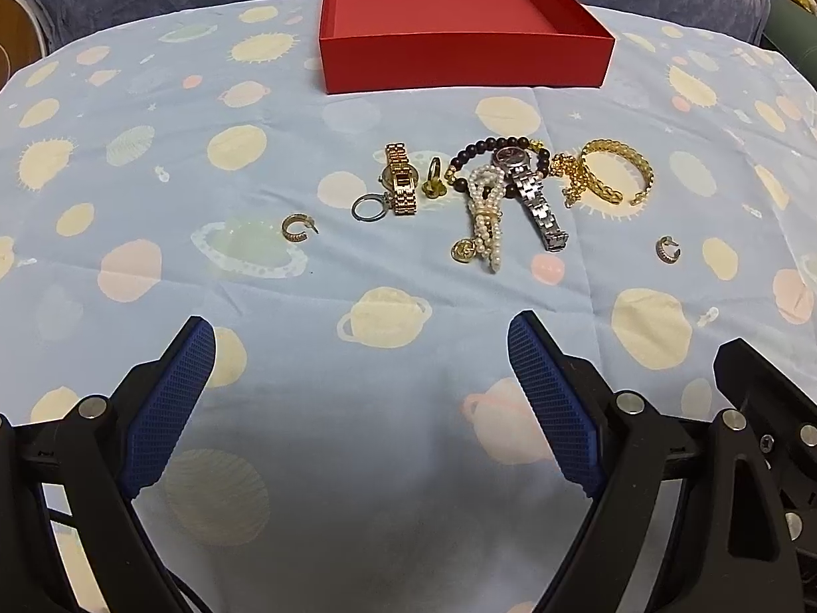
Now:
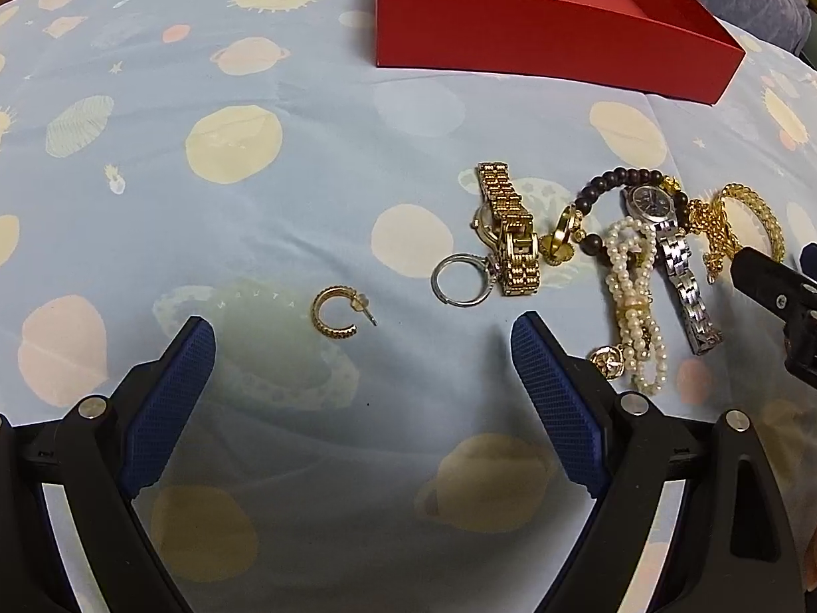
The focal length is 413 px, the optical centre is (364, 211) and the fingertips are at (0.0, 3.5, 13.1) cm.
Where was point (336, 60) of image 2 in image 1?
[300, 92]
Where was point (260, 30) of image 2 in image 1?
[250, 76]
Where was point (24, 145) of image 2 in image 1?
[87, 160]
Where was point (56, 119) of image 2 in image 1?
[112, 142]
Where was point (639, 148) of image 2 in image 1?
[514, 124]
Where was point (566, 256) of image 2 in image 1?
[441, 193]
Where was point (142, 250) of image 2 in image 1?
[182, 209]
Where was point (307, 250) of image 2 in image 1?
[279, 199]
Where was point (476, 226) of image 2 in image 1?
[381, 180]
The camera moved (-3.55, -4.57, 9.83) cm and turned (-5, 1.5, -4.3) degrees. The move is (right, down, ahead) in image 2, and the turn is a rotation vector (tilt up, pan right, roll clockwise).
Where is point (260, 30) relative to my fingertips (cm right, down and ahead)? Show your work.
In image 1: (250, 76)
Lens distortion: noticeable, but triangulation still works here
Without the rotation = (250, 76) rotated by (5, -1.5, 4.3) degrees = (246, 25)
Shift in x = 246 - 260 = -14 px
Pixels from centre = 246 - 364 = -118 px
Depth = (focal length · move right - pixels from centre · move ahead) / shift = (413 · (-3.55) - (-118) · 9.83) / (-14) = (-1466.15 - (-1159.94)) / (-14) = -306.21 / (-14) = 21.9 cm
Right of the camera ≈ -6.1 cm
Down from the camera ≈ -10.5 cm
From the fingertips = (right, down, depth) - fingertips = (-6.1, -10.5, 21.9) - (0.0, 3.5, 13.1) = (-6.1, -14.0, 8.8) cm
Between the fingers? no
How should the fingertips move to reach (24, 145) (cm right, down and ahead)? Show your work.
In image 1: (87, 160)
Lens distortion: too large to triangulate
Depth ≈ 17.5 cm
Right of the camera ≈ -19.7 cm
Down from the camera ≈ -3.8 cm
From the fingertips = (right, down, depth) - fingertips = (-19.7, -3.8, 17.5) - (0.0, 3.5, 13.1) = (-19.7, -7.3, 4.4) cm
Between the fingers? no
